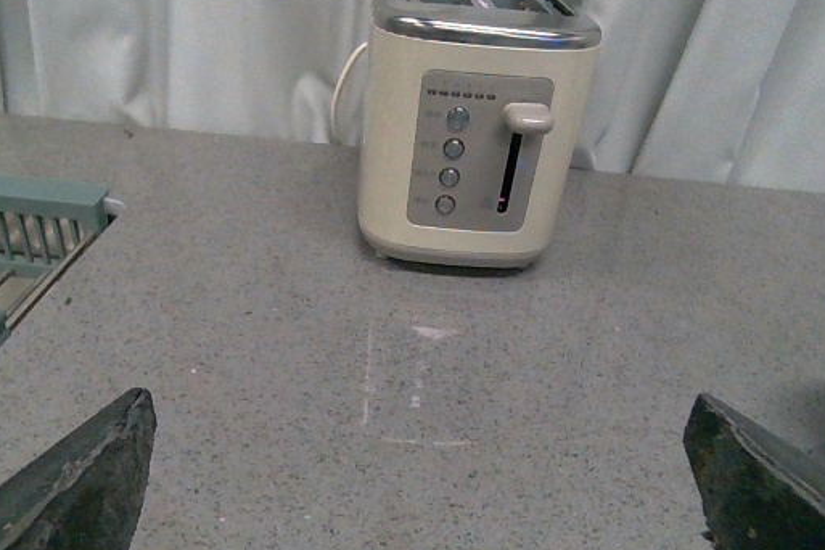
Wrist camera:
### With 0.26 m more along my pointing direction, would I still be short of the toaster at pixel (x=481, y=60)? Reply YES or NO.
YES

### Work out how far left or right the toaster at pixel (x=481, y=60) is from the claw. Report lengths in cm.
right by 6.9 cm

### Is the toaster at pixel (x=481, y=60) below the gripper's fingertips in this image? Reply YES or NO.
NO

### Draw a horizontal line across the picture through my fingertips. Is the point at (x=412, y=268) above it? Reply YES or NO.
YES

